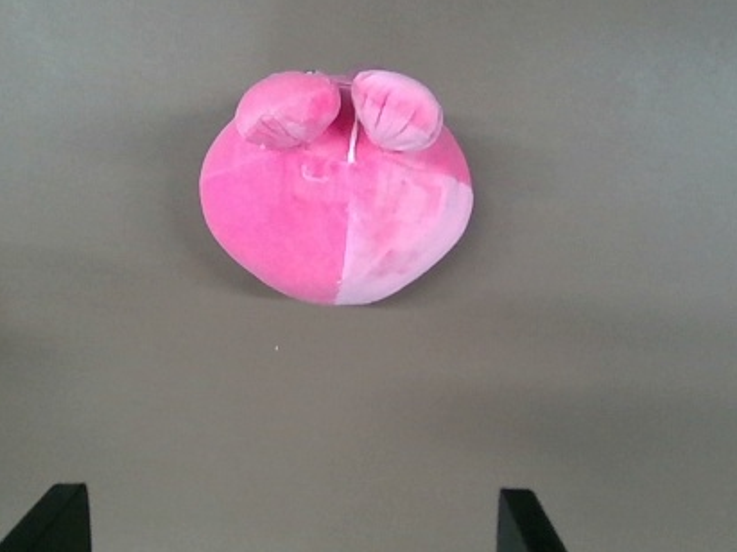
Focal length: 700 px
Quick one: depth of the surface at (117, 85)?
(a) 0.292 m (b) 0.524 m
(b)
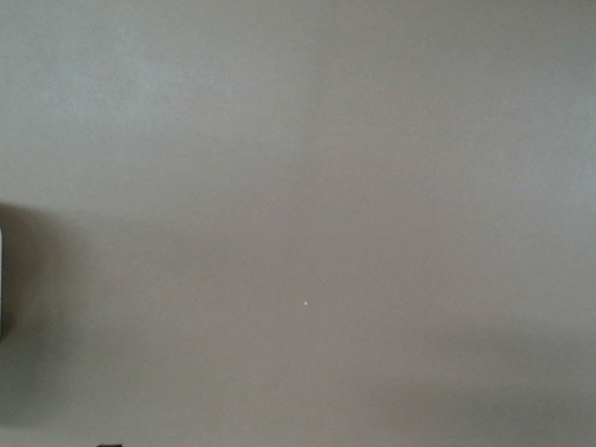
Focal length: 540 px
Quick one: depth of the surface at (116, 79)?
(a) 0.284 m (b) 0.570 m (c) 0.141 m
(b)
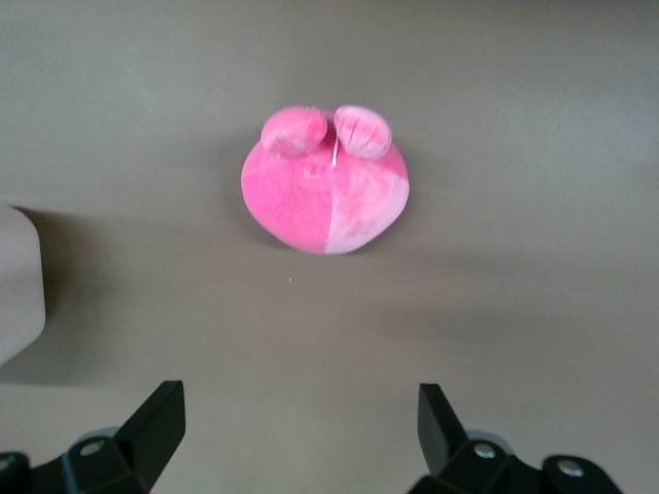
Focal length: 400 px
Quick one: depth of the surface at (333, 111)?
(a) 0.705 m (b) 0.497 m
(b)
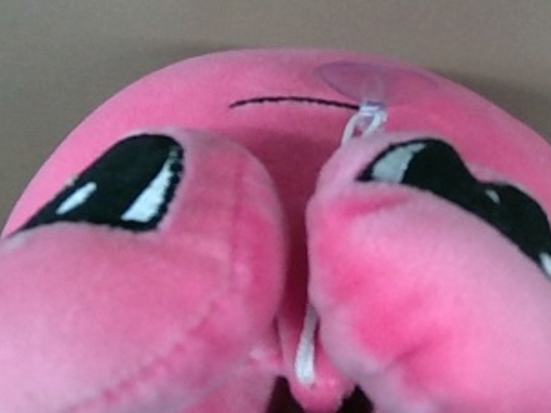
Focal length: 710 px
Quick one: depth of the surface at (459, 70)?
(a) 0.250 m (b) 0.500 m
(a)
